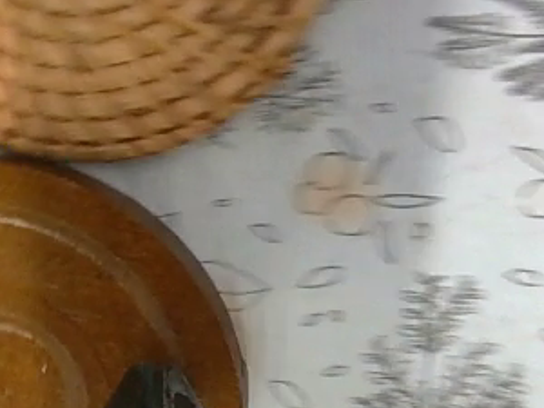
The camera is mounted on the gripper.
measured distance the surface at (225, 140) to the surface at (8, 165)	4 centimetres
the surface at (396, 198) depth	15 centimetres
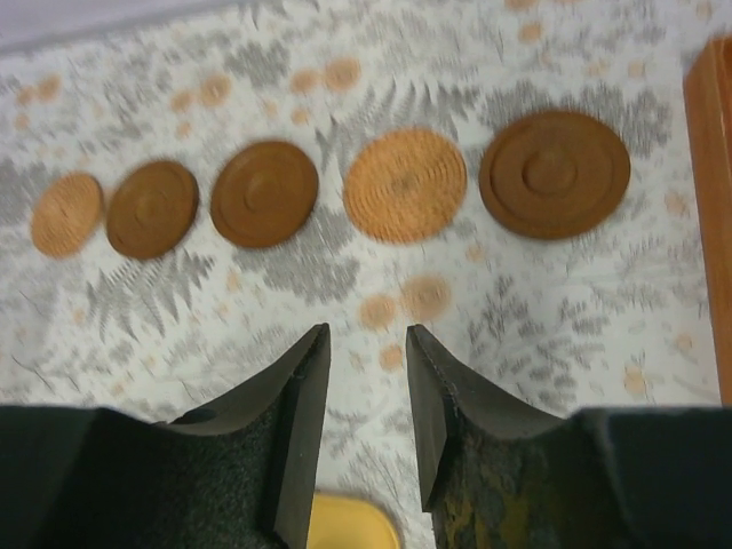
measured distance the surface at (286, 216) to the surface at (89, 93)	34 centimetres
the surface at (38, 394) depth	45 centimetres
